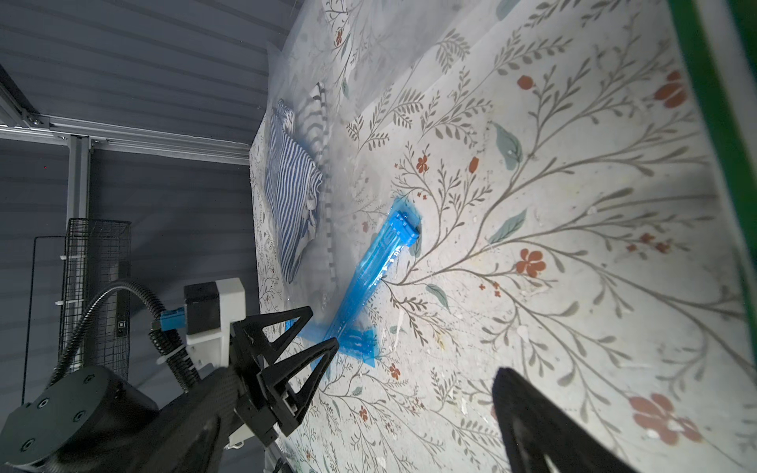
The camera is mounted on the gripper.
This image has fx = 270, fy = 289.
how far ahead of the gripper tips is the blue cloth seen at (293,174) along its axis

About 39 centimetres, forward only.

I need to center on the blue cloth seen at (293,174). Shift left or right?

From what I can see, left.

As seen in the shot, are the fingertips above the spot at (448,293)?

No.

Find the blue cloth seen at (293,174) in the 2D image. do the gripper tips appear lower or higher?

The gripper tips are lower in the 2D image.

